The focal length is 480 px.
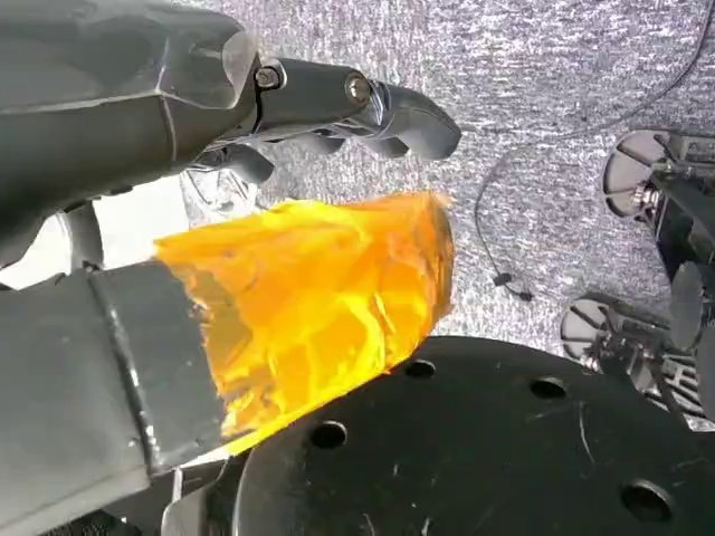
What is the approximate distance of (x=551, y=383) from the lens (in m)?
0.126

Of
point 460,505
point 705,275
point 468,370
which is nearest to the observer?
point 460,505

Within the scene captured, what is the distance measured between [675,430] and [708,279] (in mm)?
216

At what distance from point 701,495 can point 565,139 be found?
50.8cm

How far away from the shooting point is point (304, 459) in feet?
0.341

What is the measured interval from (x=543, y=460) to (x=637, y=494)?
0.058 ft

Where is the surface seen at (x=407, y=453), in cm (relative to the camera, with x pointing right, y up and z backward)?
(1.1, -4.0, -10.4)

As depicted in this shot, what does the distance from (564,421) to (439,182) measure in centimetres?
56.7

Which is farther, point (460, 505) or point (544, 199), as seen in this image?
point (544, 199)

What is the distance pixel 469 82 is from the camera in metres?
0.587

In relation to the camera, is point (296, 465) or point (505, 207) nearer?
point (296, 465)

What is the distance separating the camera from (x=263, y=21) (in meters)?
0.771

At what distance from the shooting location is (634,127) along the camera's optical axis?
49.2 centimetres

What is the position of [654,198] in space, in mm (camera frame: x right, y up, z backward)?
(264, 62, -439)

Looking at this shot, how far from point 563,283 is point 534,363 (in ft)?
1.672

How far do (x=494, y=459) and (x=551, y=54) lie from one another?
52.9 cm

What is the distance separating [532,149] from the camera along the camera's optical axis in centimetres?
56.5

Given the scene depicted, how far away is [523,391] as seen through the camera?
0.398 feet

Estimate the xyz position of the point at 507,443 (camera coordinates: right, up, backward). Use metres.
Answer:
(0.033, -0.039, -0.106)

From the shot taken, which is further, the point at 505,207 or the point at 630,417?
the point at 505,207

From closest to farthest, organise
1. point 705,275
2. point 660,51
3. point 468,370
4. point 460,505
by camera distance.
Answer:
point 460,505
point 468,370
point 705,275
point 660,51

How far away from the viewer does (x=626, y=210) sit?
0.510m

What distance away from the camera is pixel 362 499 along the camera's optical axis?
0.095 meters
